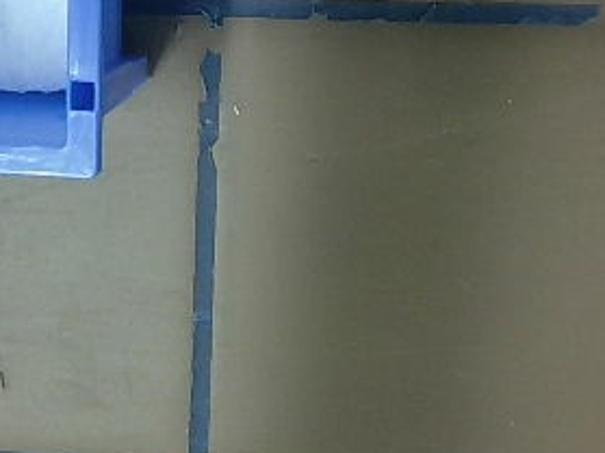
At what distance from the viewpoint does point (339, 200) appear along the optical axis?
0.500 metres

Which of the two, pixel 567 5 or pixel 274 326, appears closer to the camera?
pixel 567 5

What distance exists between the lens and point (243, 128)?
0.491m

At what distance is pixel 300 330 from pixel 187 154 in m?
0.106

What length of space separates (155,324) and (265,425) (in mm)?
78

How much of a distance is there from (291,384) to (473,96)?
0.171m

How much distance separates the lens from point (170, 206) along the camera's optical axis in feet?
1.635

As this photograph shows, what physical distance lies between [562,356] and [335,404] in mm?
117

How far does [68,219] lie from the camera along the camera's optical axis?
498 millimetres

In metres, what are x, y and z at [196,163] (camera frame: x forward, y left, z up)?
(0.494, 0.053, 0.031)

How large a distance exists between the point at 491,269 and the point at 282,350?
112mm

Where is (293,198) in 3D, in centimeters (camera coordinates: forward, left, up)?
(50.0, 0.4, 1.4)

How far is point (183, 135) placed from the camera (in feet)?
1.608

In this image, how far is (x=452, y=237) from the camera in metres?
0.507

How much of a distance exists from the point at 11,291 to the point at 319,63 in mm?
193

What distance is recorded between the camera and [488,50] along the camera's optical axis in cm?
48.6

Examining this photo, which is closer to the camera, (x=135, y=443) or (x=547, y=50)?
(x=547, y=50)

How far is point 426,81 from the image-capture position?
0.489m

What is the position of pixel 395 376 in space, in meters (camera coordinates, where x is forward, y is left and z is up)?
(0.522, -0.047, -0.075)

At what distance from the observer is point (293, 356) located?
1.700ft
